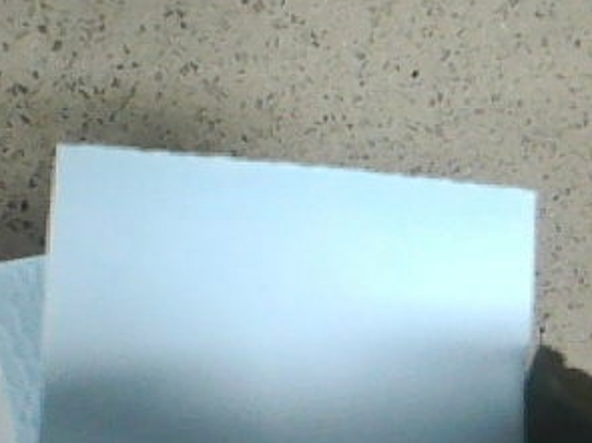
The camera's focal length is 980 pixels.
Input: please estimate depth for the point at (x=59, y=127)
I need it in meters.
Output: 0.235 meters
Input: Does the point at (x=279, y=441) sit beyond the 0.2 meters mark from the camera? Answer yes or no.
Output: no
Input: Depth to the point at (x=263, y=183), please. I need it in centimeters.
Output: 11.1 centimeters
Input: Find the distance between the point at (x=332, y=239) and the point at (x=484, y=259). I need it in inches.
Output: 0.7 inches
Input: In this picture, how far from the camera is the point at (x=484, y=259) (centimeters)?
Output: 11.7 centimeters
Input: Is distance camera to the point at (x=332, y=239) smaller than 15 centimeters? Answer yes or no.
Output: yes
